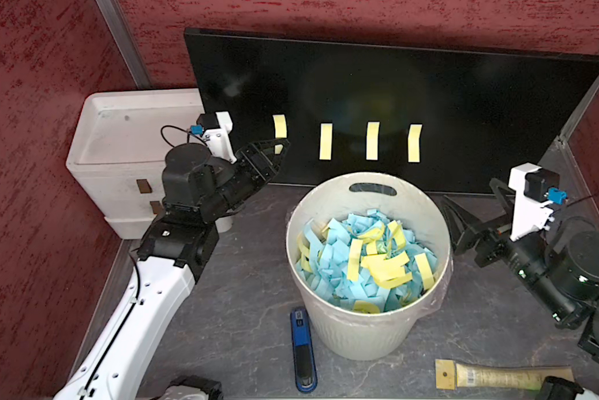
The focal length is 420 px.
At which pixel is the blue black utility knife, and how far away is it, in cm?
(301, 333), 83.0 cm
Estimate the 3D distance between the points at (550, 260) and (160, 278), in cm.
46.8
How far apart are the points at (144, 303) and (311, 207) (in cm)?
31.2
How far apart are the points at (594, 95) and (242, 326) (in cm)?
107.0
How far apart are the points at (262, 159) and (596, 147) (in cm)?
92.9
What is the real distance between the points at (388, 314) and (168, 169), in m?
0.355
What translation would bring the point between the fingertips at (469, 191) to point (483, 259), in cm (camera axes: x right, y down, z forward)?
-0.2, 8.3, -7.0
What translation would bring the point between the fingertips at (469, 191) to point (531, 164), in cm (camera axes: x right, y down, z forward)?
4.9, -3.9, -9.5
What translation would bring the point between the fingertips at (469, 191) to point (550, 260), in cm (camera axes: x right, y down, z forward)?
6.7, 7.7, -10.4
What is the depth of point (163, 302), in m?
0.479
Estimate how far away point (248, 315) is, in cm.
88.5
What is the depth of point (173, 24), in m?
1.010
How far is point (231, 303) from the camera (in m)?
0.897
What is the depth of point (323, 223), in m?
0.810
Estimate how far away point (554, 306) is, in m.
0.485
